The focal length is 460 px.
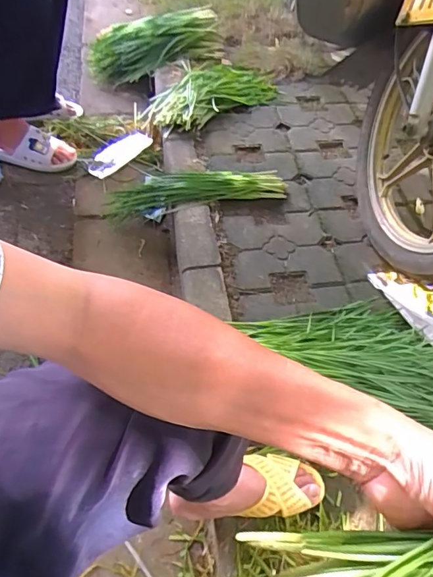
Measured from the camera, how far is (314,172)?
124.6cm

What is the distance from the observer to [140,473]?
372mm

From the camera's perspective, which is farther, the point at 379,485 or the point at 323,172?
the point at 323,172

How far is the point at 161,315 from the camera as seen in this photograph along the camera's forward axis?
30.1 centimetres

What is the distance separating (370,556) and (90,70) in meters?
1.651

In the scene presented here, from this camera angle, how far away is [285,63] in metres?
1.510

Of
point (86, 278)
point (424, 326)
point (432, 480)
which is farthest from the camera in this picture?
point (424, 326)

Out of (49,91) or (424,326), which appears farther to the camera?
(49,91)

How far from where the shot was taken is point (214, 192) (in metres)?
1.144

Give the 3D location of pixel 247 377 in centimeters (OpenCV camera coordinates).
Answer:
(2.0, 5.6, 28.7)

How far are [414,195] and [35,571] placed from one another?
118.1 centimetres

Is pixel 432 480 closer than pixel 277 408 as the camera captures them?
Yes

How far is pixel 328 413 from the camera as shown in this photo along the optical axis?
0.274 metres

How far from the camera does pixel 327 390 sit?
27.7cm

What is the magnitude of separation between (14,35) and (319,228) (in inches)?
31.44

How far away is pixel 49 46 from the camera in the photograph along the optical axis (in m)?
1.061

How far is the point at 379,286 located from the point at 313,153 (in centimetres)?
49.1

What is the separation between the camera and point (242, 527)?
67.7cm

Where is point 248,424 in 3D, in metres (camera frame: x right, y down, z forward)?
(0.020, 0.087, 0.291)

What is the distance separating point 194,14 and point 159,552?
60.52 inches

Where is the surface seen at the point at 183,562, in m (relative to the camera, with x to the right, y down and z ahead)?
(-0.053, 0.445, 0.735)

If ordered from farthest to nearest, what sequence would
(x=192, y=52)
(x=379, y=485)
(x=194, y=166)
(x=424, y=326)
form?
(x=192, y=52), (x=194, y=166), (x=424, y=326), (x=379, y=485)

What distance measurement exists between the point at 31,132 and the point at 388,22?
90.3cm
